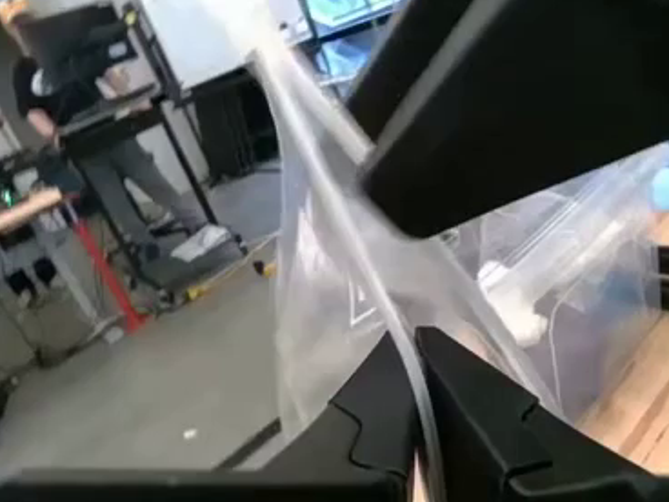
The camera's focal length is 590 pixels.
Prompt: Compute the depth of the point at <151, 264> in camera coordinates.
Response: It's 3.83 m away.

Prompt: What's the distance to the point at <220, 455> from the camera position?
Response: 2.02 m, roughly.

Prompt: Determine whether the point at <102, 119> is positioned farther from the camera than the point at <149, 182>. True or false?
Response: false

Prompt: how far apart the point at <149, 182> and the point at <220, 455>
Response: About 2.25 m.

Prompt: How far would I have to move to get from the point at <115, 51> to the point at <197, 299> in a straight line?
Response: 1.48 m

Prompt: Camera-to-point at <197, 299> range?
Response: Looks like 3.48 m.

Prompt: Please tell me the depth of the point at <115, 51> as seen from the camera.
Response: Looks like 3.33 m.

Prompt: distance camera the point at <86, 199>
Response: Estimated at 3.51 m.

